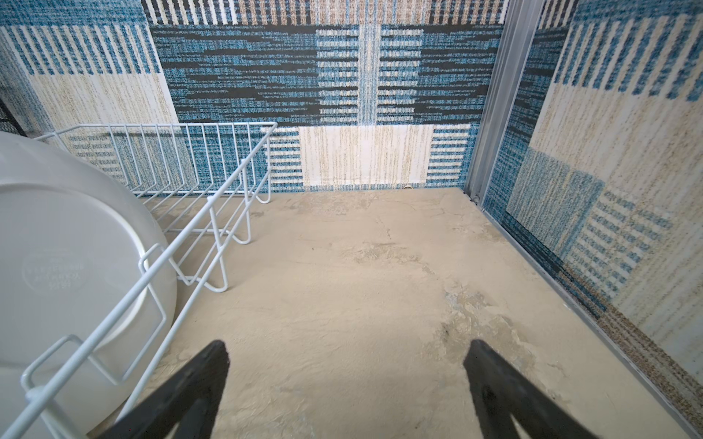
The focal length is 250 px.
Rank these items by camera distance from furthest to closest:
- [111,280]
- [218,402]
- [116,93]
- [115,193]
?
[116,93] → [115,193] → [111,280] → [218,402]

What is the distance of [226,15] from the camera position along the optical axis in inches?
14.70

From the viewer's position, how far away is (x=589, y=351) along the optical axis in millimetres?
223

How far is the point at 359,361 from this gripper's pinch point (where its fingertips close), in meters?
0.14

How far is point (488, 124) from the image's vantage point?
0.45 m

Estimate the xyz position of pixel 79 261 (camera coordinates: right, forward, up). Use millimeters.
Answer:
(-186, 171, -29)

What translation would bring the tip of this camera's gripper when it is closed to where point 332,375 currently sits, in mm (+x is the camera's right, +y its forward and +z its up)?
(-12, 111, -73)

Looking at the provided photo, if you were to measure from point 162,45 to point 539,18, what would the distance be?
57.1 cm

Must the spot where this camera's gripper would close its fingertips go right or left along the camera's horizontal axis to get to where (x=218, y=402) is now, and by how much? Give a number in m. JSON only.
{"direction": "left", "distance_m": 0.045}

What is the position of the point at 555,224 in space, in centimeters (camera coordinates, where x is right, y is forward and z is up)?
(29.2, 34.7, -1.0)

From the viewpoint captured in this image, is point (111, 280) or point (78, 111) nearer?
point (111, 280)

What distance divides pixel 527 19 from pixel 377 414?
0.52 metres

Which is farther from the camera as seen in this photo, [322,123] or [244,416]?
[322,123]

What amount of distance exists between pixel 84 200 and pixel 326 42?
0.37 metres

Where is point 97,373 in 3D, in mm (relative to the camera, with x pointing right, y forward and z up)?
(-166, 163, -97)

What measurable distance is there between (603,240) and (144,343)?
47.2cm

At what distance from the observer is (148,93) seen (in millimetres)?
416

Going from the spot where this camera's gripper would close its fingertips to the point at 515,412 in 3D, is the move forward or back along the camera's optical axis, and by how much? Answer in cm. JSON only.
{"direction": "back", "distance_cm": 2.6}

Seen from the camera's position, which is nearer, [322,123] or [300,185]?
[322,123]

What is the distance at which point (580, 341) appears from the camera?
229 millimetres

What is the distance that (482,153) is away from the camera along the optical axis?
0.47 m

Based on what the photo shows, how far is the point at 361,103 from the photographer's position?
445mm

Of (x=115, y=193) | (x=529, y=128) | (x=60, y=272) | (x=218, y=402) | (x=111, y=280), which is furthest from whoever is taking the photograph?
(x=529, y=128)

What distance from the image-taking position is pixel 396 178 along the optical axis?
1.692 ft

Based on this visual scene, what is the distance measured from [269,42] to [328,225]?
0.29 metres

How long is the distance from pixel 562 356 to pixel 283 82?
0.49m

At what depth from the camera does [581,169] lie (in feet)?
1.01
